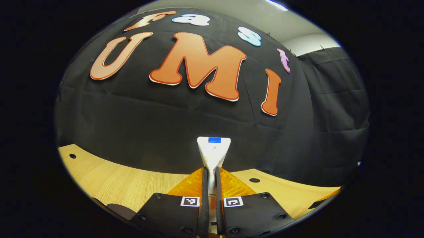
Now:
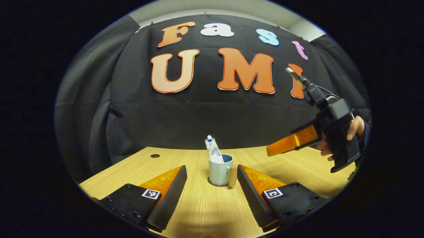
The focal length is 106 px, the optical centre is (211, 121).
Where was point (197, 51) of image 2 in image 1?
[150, 33]
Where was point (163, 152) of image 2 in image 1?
[81, 155]
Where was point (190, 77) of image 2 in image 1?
[122, 62]
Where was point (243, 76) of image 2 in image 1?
[194, 68]
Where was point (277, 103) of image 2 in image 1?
[238, 117]
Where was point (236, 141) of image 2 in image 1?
[164, 165]
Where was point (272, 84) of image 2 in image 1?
[235, 87]
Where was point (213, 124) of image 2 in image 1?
[131, 133]
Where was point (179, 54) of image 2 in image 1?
[132, 36]
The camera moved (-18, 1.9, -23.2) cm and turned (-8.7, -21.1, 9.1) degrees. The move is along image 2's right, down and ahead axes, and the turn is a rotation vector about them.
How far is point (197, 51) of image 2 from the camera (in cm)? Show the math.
In image 1: (150, 33)
Lens distortion: too large to triangulate
Depth ~ 52.5 cm
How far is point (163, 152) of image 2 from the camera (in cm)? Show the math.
In image 1: (81, 155)
Lens distortion: too large to triangulate
Depth ~ 60.8 cm
